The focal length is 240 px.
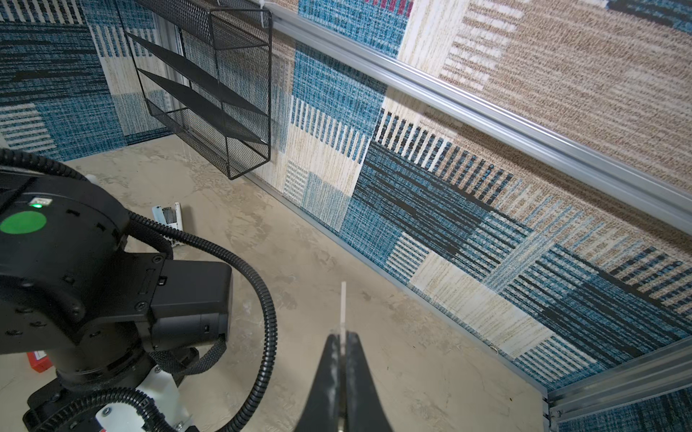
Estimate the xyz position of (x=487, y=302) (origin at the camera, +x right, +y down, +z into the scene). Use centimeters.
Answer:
(29.8, 17.3, 50.1)

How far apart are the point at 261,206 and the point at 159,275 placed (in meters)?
0.453

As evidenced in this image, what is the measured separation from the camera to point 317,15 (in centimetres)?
43.7

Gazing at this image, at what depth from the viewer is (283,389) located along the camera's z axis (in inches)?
14.70

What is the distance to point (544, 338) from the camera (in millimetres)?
463

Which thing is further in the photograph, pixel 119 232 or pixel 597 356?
pixel 597 356

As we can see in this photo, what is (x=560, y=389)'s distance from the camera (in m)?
0.478

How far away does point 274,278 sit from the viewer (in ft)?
1.632

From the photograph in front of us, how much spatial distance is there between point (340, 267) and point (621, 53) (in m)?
0.512

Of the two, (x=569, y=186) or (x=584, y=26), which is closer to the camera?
(x=584, y=26)

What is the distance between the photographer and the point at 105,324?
0.168 m

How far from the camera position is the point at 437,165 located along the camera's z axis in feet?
1.451

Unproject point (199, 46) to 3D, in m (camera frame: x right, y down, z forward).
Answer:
(-0.368, -0.402, 0.628)

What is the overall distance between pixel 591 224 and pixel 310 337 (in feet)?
1.545

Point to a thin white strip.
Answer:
[342, 302]

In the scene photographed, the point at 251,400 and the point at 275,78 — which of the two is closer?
the point at 251,400

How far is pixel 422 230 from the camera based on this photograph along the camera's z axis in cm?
51.4

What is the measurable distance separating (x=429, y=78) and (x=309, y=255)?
398mm
